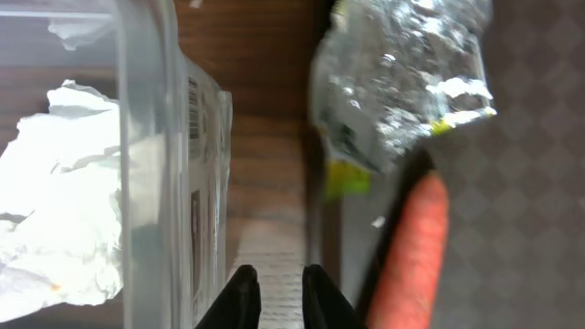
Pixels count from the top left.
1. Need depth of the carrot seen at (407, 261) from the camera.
About 13.6 cm from the camera.
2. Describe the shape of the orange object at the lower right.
It is long and narrow with a rounded, tapering upper end.
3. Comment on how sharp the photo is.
The photo is rather soft, with the objects on the right looking noticeably blurry.
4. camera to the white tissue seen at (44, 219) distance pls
Roughly 14.1 cm.
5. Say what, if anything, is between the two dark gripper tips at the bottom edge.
Nothing appears to be held between the tips, which are apart with a gap between them.
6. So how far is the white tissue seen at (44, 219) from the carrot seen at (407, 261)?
roughly 15.4 cm
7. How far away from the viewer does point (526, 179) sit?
14.9 cm from the camera.
